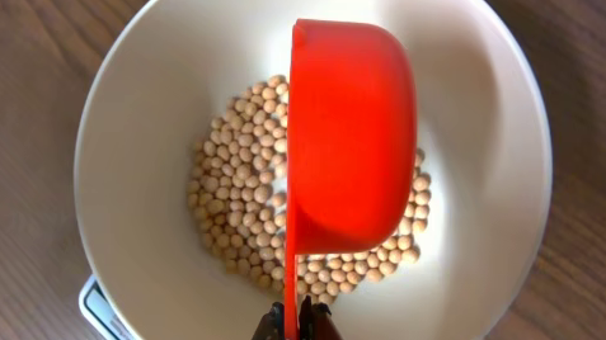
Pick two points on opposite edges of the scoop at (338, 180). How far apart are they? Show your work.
Real size ≈ 2.9 cm
Edge pixels: (288, 180), (410, 182)
Size in the image = √((410 − 288)² + (182 − 180)²) = 122 px
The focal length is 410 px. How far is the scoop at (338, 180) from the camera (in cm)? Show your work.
Distance from the camera = focal length × real size / size in the image = 410 × 2.9 / 122 = 9.7 cm
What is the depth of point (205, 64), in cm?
19.2
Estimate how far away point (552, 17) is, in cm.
22.3
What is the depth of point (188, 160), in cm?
21.0
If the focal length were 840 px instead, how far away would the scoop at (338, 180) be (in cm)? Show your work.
Distance from the camera = focal length × real size / size in the image = 840 × 2.9 / 122 = 20.0 cm
